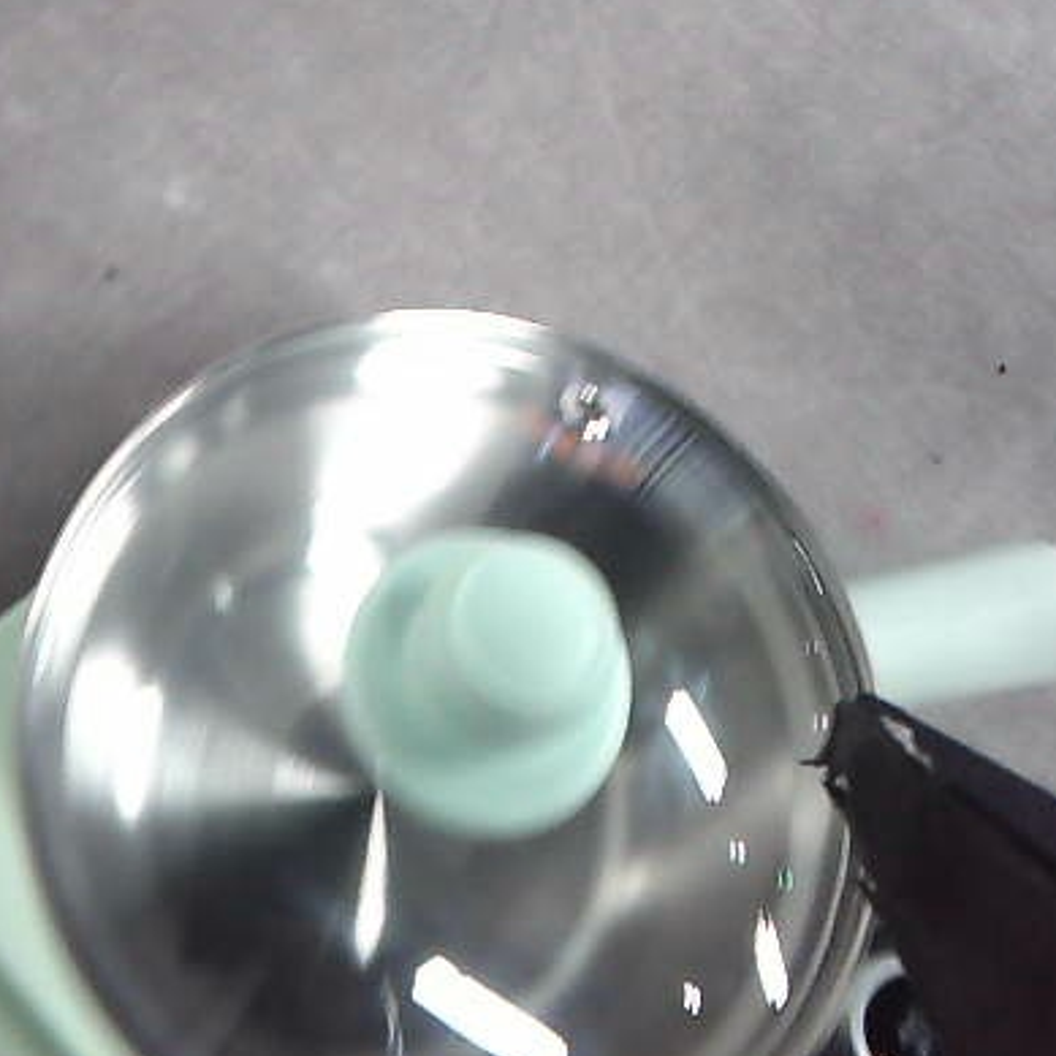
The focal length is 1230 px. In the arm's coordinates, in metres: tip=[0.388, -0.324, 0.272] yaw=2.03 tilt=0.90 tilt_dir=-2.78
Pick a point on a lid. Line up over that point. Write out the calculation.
Lid: at (441, 658)
Spot straight below the gripper: (310, 937)
Offset right in the picture ≈ 0.014 m
Offset up in the picture ≈ 0.029 m
Picture right, in the arm's axes = (cos(yaw), sin(yaw)) = (cos(2.03), sin(2.03)) = (-0.443, 0.896)
Picture up, in the arm's axes = (-sin(yaw), cos(yaw)) = (-0.896, -0.443)
Move = offset right × picture right + offset up × picture up = 0.014 × (-0.443, 0.896) + 0.029 × (-0.896, -0.443) = (-0.032, 0.000) m
Target = tip + move = (0.388, -0.324) + (-0.032, 0.000) = (0.356, -0.324) m
Distance to move = √((-0.032)² + 0.000²) = 0.032 m
Already lined up (within 0.02 m)? 0.032 ≥ 0.02, so no
